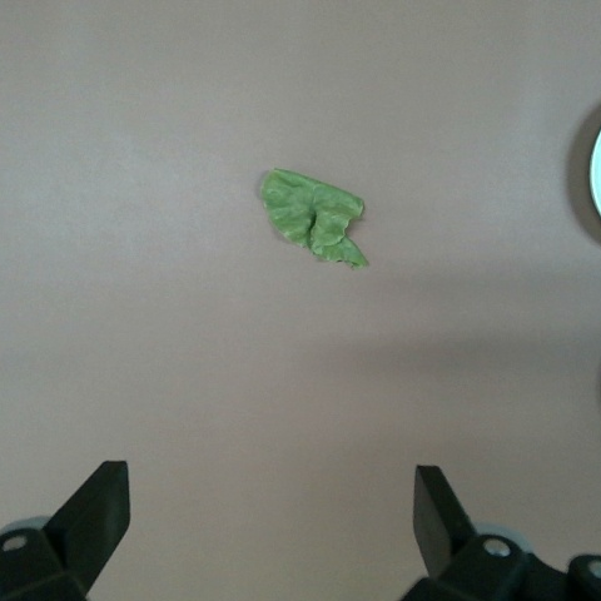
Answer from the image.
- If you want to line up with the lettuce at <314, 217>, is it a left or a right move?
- The lettuce at <314, 217> is positioned to the gripper's right.
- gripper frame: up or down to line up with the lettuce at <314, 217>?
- In the gripper's frame, pointing straight at the lettuce at <314, 217> requires the gripper to move up.
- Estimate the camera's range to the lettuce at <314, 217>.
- The lettuce at <314, 217> appears at a camera distance of 56.1 cm.
